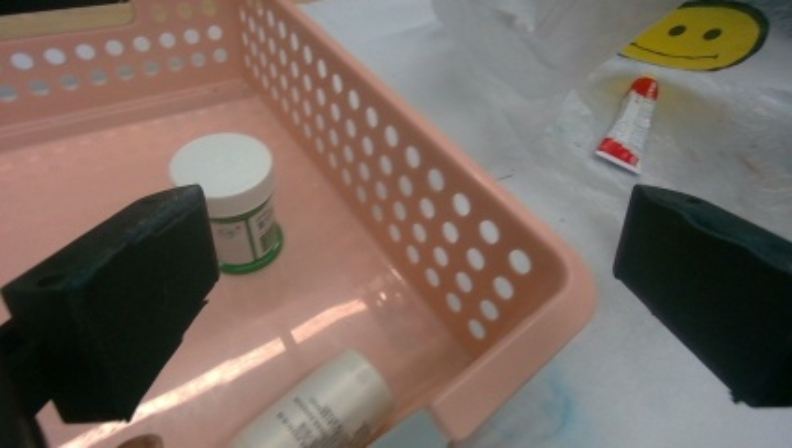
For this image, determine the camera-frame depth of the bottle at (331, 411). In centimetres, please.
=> 13.2
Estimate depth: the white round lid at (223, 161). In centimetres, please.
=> 16.7
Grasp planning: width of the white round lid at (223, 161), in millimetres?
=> 39
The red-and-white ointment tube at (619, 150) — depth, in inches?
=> 11.4
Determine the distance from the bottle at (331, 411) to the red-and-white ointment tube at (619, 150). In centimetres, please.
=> 26.6
